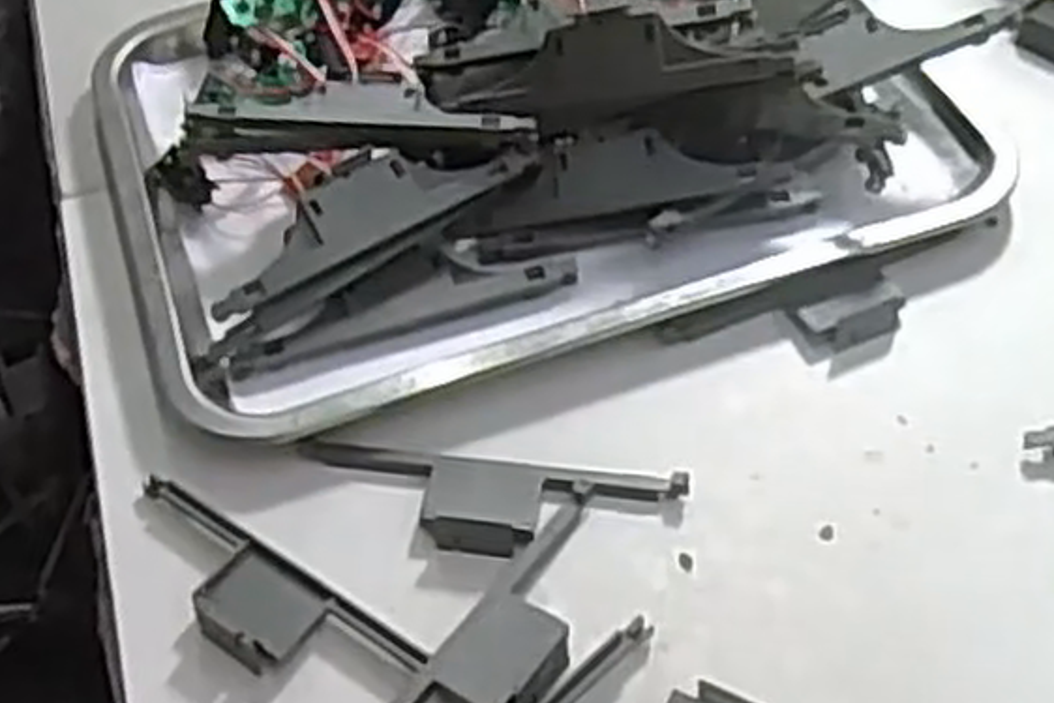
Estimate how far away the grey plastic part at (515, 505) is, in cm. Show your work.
Edges: (298, 451), (690, 488)
Real size ~ 13.7 cm
Size in pixels = sqrt((690 - 298)**2 + (488 - 451)**2) = 394 px
Focal length ~ 1370 px
Distance from the camera = focal length * real size / size in pixels = 1370 * 13.7 / 394 = 47.6 cm
